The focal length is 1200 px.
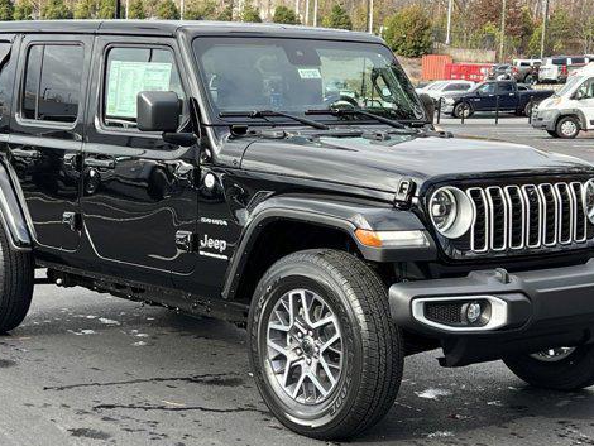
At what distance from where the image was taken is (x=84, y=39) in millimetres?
7080

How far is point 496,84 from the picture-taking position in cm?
4894

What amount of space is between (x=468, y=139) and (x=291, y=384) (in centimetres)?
177

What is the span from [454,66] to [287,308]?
6967cm

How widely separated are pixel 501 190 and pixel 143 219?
6.72 ft

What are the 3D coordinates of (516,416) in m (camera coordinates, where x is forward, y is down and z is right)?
(6.15, 0.99, 1.12)

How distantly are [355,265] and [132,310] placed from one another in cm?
358

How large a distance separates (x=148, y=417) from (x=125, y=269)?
1108 mm

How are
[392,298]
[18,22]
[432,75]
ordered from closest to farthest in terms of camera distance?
1. [392,298]
2. [18,22]
3. [432,75]

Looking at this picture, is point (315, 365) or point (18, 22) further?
point (18, 22)

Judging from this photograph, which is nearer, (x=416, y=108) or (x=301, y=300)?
(x=301, y=300)

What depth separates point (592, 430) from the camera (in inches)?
232

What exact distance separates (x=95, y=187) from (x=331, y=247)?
1.69m

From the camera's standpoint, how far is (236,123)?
6330 millimetres

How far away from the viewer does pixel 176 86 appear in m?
6.47

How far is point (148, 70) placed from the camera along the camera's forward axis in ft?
21.9

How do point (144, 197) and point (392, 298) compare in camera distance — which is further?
point (144, 197)

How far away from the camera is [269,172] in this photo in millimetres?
5865

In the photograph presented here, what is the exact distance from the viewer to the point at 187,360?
716cm

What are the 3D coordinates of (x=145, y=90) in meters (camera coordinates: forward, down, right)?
(6.53, -0.72, -0.82)

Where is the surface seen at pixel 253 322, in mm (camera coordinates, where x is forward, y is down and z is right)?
(5787, 482, -211)

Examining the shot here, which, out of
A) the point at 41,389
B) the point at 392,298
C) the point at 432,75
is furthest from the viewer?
the point at 432,75

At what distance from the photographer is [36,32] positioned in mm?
7465
